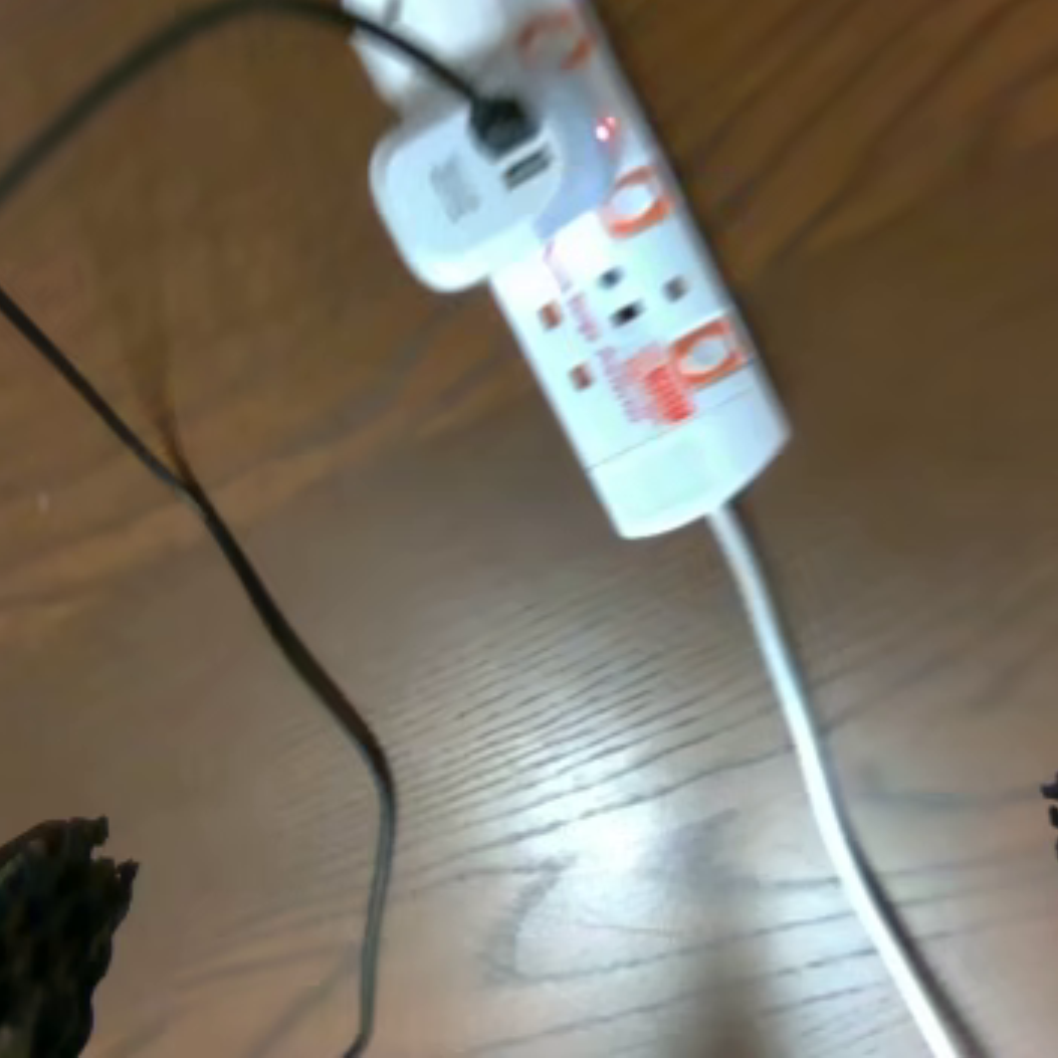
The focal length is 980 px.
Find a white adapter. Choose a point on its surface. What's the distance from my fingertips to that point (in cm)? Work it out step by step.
Where the fingertips would meet: at (549, 870), depth: about 9.5 cm
White adapter: at (565, 227), depth: about 30.6 cm
Forward = object depth - fingertip depth = 30.6 - 9.5 = 21.1 cm
Right of the fingertips: about 0.4 cm
Down from the fingertips: about -12.3 cm
Total distance = sqrt(forward^2 + right^2 + down^2) = sqrt(21.1^2 + 0.4^2 + (-12.3)^2) = 24.4 cm
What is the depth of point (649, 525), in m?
0.332
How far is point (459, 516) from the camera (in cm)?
36.3
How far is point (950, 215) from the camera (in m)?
0.321
